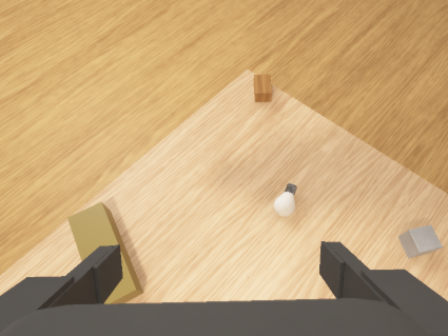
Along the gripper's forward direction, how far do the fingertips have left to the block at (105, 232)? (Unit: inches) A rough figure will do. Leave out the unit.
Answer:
8
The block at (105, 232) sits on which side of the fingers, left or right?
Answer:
left
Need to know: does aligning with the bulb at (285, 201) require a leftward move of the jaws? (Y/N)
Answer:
N
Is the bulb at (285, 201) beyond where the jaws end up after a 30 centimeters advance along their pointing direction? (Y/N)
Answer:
N
